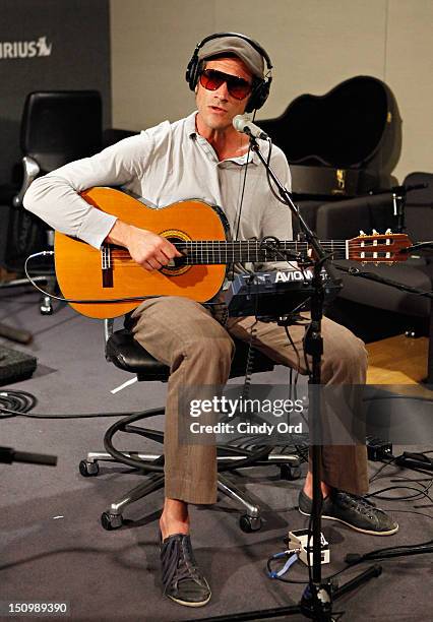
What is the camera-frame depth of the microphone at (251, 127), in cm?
214.3
